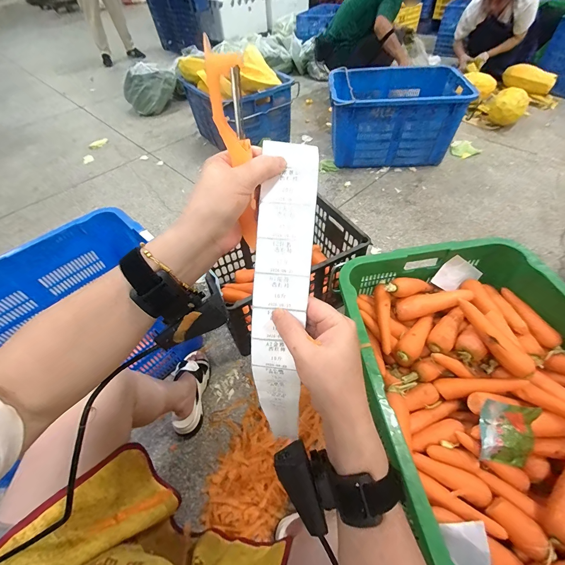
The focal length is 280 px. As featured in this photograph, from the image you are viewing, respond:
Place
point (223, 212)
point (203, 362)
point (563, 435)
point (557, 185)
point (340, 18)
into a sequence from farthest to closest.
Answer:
point (340, 18) → point (557, 185) → point (203, 362) → point (563, 435) → point (223, 212)

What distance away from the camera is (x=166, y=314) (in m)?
0.259

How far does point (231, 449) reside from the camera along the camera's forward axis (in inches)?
31.05

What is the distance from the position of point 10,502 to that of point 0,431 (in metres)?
0.294

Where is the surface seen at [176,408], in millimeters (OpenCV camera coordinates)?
(-273, 323, 729)

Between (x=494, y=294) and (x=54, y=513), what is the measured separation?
0.957 metres

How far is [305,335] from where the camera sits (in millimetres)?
234

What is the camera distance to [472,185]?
1.469m

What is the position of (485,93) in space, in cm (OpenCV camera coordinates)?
(140.1, -130.6, 196.1)

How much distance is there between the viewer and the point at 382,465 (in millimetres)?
223

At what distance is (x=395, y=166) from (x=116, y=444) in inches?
68.46

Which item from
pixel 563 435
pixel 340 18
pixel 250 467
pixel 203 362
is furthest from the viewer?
pixel 340 18

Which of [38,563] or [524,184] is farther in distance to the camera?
[524,184]

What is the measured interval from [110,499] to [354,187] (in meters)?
1.526

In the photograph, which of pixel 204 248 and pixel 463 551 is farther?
pixel 463 551

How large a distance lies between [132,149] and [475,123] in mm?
2372

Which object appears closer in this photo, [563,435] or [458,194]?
[563,435]

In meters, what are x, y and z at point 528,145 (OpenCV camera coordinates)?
(1.453, -0.810, 1.675)

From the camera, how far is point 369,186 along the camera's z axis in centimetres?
152.8

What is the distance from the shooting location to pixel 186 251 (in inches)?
9.43

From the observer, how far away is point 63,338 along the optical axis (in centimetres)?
22.5

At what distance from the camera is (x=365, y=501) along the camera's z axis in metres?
0.212

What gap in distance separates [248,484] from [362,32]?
247.6 centimetres
